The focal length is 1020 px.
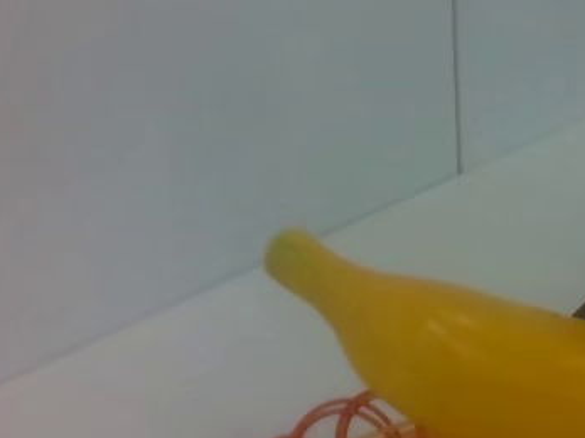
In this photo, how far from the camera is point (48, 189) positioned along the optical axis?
1.554 ft

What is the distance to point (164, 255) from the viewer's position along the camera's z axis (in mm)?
530

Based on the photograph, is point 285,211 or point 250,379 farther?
point 285,211

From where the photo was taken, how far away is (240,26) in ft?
1.750

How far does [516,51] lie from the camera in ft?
2.374

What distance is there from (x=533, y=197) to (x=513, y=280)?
0.430 ft

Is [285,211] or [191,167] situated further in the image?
[285,211]

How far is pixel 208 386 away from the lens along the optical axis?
46.0 centimetres

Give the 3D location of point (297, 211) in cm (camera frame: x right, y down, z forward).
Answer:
(0.3, -0.4, 59.5)

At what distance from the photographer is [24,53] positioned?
451mm

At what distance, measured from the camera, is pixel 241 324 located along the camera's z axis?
0.516 meters

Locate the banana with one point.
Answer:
[496, 357]

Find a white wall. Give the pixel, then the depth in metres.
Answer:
(161, 21), 0.498 metres

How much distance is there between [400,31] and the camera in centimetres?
62.7

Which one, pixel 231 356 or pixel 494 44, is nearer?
pixel 231 356

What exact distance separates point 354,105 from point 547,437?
0.362 m

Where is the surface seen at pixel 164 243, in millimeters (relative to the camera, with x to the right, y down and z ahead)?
(-65, 12, 529)

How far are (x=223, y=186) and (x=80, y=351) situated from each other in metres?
0.113

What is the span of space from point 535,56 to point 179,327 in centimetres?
36.6
